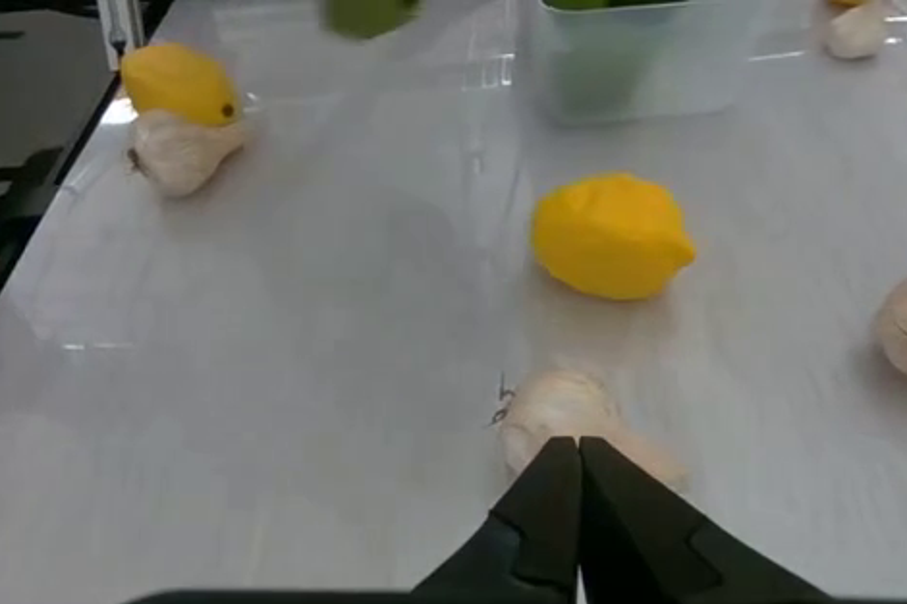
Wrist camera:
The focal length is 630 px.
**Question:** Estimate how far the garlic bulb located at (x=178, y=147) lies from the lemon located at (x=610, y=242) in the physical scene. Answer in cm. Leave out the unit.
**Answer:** 22.0

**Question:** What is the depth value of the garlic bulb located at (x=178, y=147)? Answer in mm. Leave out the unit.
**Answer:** 306

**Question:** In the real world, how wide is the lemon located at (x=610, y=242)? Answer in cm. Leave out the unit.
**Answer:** 6.0

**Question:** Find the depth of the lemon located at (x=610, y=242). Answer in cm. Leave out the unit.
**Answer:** 24.7

